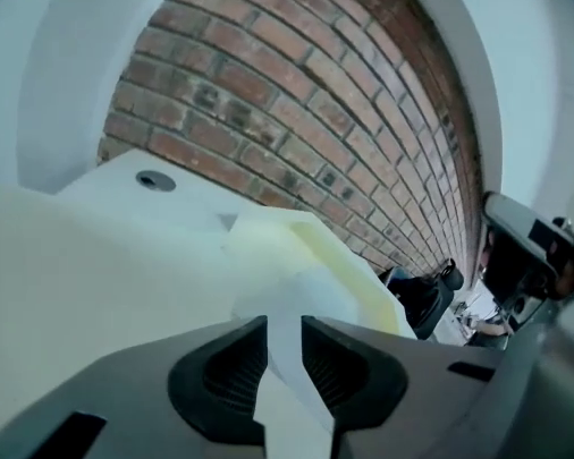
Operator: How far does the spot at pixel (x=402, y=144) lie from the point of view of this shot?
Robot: 16.1 inches
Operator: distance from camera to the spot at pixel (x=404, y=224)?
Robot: 24.3 inches
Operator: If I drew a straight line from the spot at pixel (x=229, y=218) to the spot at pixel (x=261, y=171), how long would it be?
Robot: 5.6 inches
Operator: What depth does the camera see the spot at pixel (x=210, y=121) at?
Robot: 11.2 inches
